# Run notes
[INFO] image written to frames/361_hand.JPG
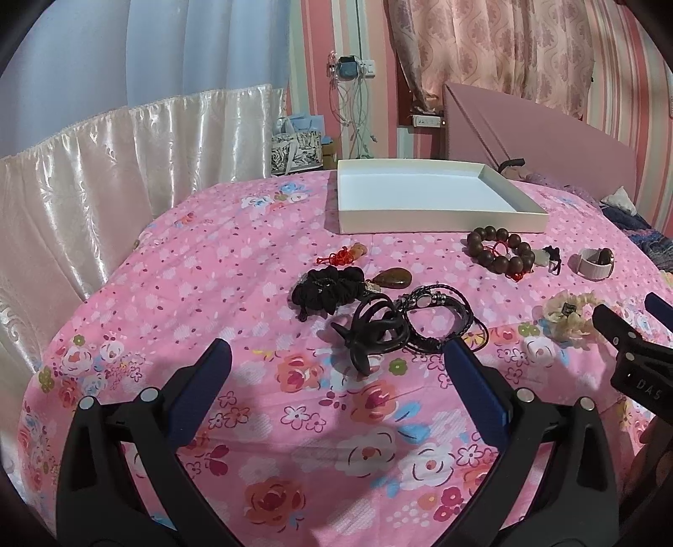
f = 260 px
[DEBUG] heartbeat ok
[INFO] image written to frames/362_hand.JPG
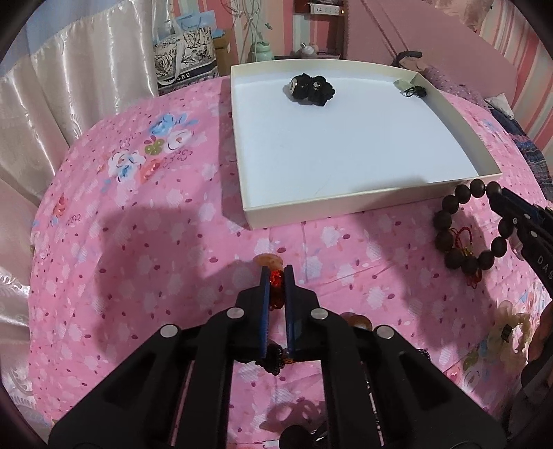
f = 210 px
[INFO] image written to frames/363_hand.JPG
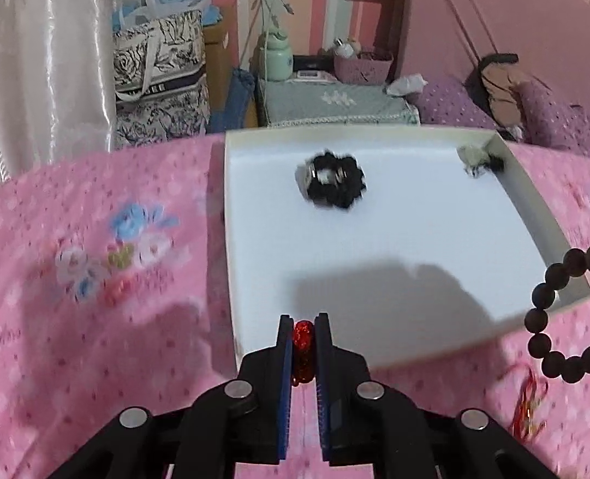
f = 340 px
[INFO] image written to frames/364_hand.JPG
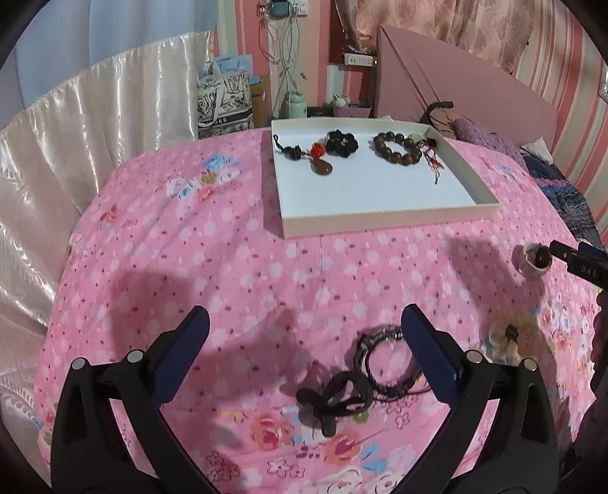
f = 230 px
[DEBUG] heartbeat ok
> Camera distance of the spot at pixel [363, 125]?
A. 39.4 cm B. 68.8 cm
A. 39.4 cm
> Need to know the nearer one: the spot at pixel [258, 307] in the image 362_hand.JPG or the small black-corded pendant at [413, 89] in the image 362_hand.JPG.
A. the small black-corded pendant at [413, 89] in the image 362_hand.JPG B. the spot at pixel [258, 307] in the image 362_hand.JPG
B. the spot at pixel [258, 307] in the image 362_hand.JPG
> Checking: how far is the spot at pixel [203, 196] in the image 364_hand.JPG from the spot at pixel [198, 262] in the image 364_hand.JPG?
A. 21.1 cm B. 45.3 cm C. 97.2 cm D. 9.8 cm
D. 9.8 cm
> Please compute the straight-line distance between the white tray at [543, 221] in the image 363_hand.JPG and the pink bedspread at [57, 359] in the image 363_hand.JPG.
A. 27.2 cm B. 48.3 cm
B. 48.3 cm
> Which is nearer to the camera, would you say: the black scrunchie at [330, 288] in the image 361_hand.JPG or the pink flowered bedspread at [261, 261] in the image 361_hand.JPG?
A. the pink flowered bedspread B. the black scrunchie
B. the black scrunchie
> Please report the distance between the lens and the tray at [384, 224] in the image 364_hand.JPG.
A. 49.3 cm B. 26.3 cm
B. 26.3 cm
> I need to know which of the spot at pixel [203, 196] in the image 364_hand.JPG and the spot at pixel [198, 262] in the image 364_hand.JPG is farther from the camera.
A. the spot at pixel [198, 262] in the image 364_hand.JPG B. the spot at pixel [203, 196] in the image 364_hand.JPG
B. the spot at pixel [203, 196] in the image 364_hand.JPG
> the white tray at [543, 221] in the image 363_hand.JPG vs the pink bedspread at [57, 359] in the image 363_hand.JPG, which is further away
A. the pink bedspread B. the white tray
B. the white tray
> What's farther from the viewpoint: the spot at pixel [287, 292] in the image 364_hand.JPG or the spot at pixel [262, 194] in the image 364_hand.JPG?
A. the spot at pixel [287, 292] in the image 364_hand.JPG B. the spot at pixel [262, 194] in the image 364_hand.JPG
B. the spot at pixel [262, 194] in the image 364_hand.JPG
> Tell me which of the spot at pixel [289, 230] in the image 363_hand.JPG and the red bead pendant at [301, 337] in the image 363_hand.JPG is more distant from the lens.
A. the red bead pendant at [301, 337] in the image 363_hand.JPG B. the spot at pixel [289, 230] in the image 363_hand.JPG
B. the spot at pixel [289, 230] in the image 363_hand.JPG
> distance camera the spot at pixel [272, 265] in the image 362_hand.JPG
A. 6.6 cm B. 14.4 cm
B. 14.4 cm
